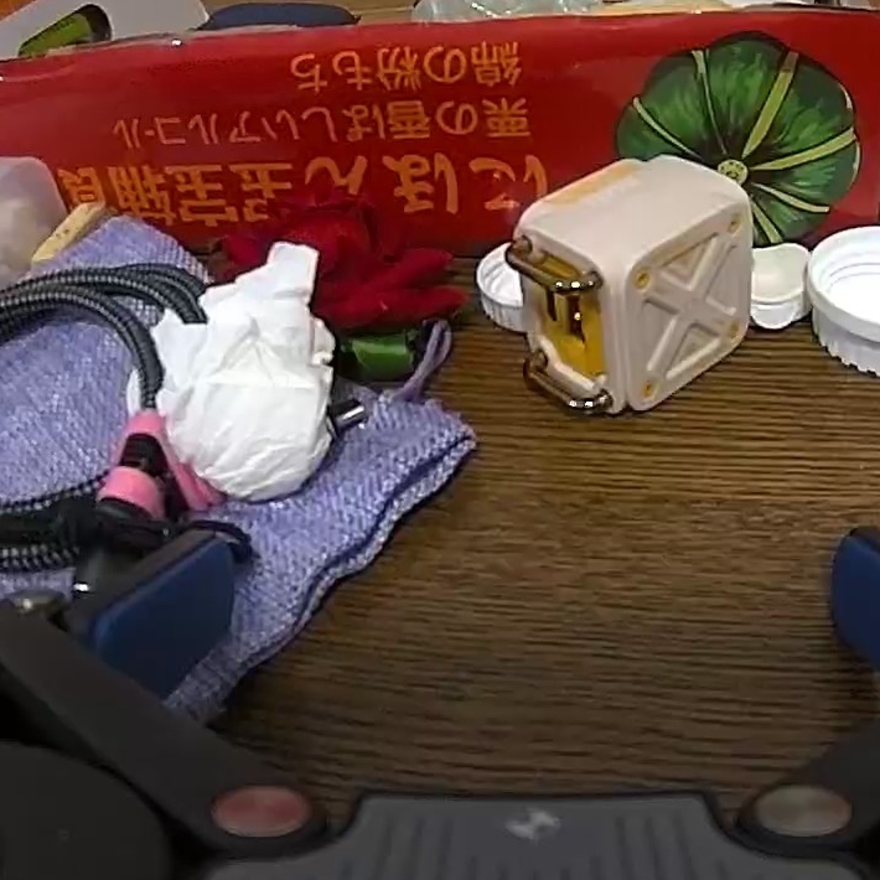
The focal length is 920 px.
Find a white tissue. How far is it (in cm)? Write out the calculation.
Position in the image: (247, 382)
Edges: (237, 277), (255, 500)
Size in pixels = √((255 - 237)² + (500 - 277)²) = 224 px
Physical size ≈ 4.3 cm
Depth = focal length · physical size / size in pixels = 920 · 4.3 / 224 = 17.7 cm
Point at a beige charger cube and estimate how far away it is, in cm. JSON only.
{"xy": [632, 264], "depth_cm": 17.3}
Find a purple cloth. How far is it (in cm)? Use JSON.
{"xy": [34, 422], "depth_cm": 18.9}
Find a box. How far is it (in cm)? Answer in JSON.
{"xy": [454, 124], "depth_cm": 22.1}
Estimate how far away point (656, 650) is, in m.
0.148
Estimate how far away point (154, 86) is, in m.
0.227
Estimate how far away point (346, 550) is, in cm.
16.1
